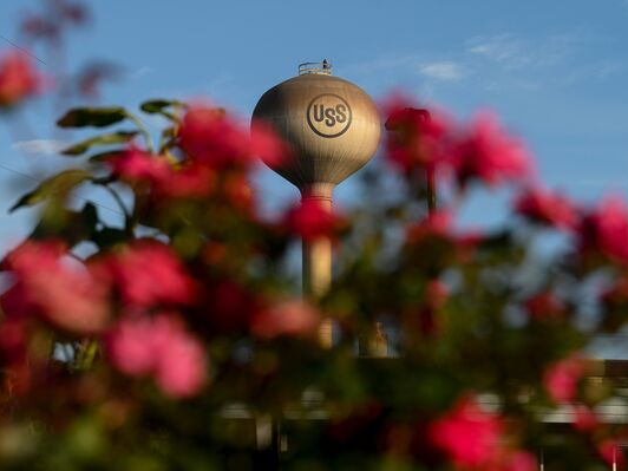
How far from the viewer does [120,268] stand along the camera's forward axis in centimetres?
206

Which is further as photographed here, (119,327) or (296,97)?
(296,97)

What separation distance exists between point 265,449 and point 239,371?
43 centimetres

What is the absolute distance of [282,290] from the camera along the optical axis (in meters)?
2.29

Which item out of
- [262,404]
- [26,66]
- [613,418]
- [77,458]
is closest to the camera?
[77,458]

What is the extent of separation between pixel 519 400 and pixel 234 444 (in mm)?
722

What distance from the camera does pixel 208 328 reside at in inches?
90.7

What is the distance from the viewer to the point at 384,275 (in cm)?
246

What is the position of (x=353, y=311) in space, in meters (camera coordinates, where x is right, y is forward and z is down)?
(0.09, 2.47, 0.17)

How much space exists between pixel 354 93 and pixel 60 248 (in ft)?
123

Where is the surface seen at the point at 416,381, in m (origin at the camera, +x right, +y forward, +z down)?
(0.19, 2.04, 0.27)

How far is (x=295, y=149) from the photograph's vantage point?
125ft

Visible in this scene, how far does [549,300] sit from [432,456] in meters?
0.64

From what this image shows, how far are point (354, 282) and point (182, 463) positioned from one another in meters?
0.58

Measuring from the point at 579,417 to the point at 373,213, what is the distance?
826mm

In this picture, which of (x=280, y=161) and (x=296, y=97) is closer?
(x=280, y=161)

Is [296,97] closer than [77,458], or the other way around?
[77,458]

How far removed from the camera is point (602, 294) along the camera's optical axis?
2.57 meters

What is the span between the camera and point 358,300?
8.05ft

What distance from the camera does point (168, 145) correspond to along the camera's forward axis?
3.05m

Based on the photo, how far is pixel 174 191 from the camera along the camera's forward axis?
264 centimetres

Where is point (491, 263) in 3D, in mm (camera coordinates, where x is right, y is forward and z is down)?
(409, 2505, 65)

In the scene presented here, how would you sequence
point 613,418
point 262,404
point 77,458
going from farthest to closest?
point 613,418 > point 262,404 > point 77,458
